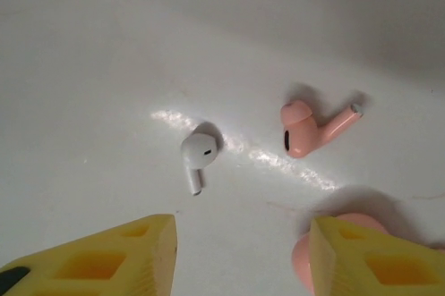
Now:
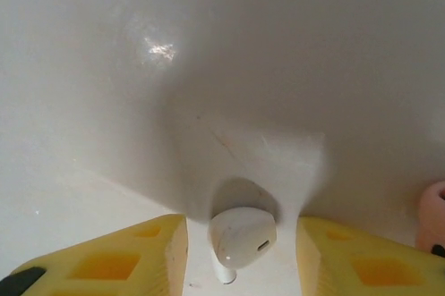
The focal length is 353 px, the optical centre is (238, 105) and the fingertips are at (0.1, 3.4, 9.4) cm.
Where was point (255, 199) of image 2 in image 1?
[206, 131]
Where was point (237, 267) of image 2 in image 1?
[198, 167]
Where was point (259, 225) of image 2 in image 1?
[205, 141]
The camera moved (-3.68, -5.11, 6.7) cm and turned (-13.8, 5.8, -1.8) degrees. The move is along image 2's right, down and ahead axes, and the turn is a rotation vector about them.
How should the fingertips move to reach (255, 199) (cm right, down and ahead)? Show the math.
In image 1: (206, 131)
Lens distortion: small
With the camera's turn undone = (206, 131) rotated by (13.8, -5.8, 1.8) degrees = (169, 43)
Parallax in y = 43 - 199 = -156 px
Pixels from centre = 43 - 105 = -62 px
Depth = (focal length * move down - pixels from centre * move ahead) / parallax = (353 * (-5.11) - (-62) * 6.7) / (-156) = (-1803.83 - (-415.4)) / (-156) = -1388.43 / (-156) = 8.9 cm
Right of the camera = (x - centre x) * depth / focal length = (255 - 238) * 8.9 / 353 = 0.4 cm
Down from the camera = (y - centre y) * depth / focal length = (199 - 105) * 8.9 / 353 = 2.4 cm
Offset = (right, down, depth) - fingertips = (0.4, 2.4, 8.9) - (0.1, 3.4, 9.4) = (0.3, -1.0, -0.5) cm
Between the fingers? maybe
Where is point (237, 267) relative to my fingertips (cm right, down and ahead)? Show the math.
In image 1: (198, 167)
Lens distortion: small
With the camera's turn undone = (198, 167) rotated by (13.8, -5.8, 1.8) degrees = (161, 80)
Parallax in y = 80 - 267 = -187 px
Pixels from centre = 80 - 105 = -25 px
Depth = (focal length * move down - pixels from centre * move ahead) / parallax = (353 * (-5.11) - (-25) * 6.7) / (-187) = (-1803.83 - (-167.5)) / (-187) = -1636.33 / (-187) = 8.8 cm
Right of the camera = (x - centre x) * depth / focal length = (237 - 238) * 8.8 / 353 = 0.0 cm
Down from the camera = (y - centre y) * depth / focal length = (267 - 105) * 8.8 / 353 = 4.0 cm
Offset = (right, down, depth) - fingertips = (0.0, 4.0, 8.8) - (0.1, 3.4, 9.4) = (-0.1, 0.6, -0.6) cm
Between the fingers? yes
